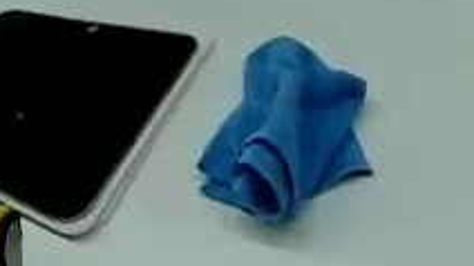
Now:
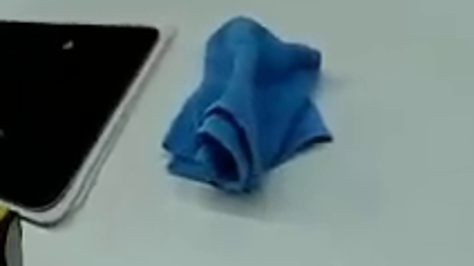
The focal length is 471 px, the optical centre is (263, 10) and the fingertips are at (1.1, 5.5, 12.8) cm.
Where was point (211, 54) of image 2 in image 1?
[251, 73]
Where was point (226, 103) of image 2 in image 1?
[269, 134]
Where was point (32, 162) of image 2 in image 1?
[60, 169]
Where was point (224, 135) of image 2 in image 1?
[266, 167]
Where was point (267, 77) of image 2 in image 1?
[311, 104]
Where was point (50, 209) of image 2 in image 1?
[76, 220]
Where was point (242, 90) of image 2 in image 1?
[285, 120]
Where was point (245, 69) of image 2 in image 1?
[289, 97]
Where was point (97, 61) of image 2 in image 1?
[131, 66]
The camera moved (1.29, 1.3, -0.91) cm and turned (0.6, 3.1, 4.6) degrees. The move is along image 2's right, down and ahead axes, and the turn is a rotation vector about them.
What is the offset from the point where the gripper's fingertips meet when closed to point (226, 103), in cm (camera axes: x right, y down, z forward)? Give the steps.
Same point in image 1: (269, 134)
Lens distortion: small
With the camera's turn undone = (269, 134) rotated by (-0.6, -3.1, -4.6) degrees = (254, 139)
Parallax in y = 139 - 103 = 36 px
Pixels from centre = 139 - 10 = 129 px
Depth = (focal length × move down - pixels from centre × move ahead) / parallax = (471 × 1.3 - 129 × (-0.91)) / 36 = (612.3 - (-117.39)) / 36 = 729.69 / 36 = 20.3 cm
Right of the camera = (x - centre x) × depth / focal length = (226 - 263) × 20.3 / 471 = -1.6 cm
Down from the camera = (y - centre y) × depth / focal length = (103 - 10) × 20.3 / 471 = 4.0 cm
Offset = (right, down, depth) - fingertips = (-1.6, 4.0, 20.3) - (1.1, 5.5, 12.8) = (-2.7, -1.5, 7.5) cm
Between the fingers? no
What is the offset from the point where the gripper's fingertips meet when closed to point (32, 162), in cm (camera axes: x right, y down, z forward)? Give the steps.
Same point in image 1: (60, 169)
Lens distortion: large, but it has little effect on this depth
With the camera's turn undone = (60, 169) rotated by (-0.6, -3.1, -4.6) degrees = (42, 196)
Parallax in y = 196 - 162 = 34 px
Pixels from centre = 196 - 10 = 186 px
Depth = (focal length × move down - pixels from centre × move ahead) / parallax = (471 × 1.3 - 186 × (-0.91)) / 34 = (612.3 - (-169.26)) / 34 = 781.56 / 34 = 23.0 cm
Right of the camera ≈ -12.9 cm
Down from the camera ≈ 8.5 cm
Offset = (right, down, depth) - fingertips = (-12.9, 8.5, 23.0) - (1.1, 5.5, 12.8) = (-14.0, 3.0, 10.2) cm
Between the fingers? no
